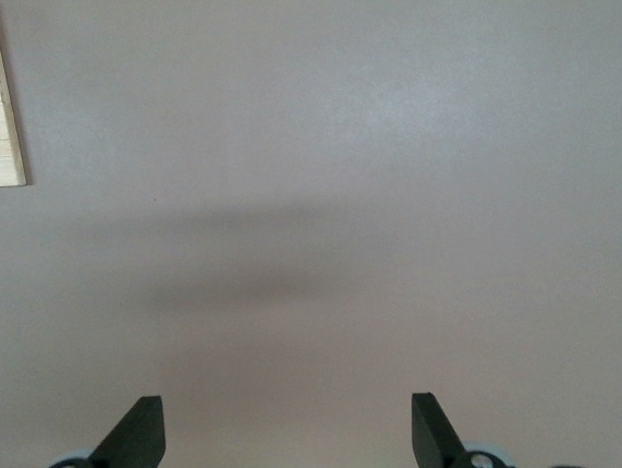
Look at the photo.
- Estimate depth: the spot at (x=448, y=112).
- about 55.8 cm
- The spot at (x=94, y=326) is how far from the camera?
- about 65.2 cm
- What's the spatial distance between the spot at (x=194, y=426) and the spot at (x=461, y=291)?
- about 47.1 cm
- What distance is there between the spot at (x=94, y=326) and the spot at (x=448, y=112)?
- about 60.8 cm
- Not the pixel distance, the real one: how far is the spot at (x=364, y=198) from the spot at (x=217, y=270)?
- about 23.8 cm
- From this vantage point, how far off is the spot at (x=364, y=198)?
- about 58.7 cm
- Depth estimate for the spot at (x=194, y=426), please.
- about 67.5 cm
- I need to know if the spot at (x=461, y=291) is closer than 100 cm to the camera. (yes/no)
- yes
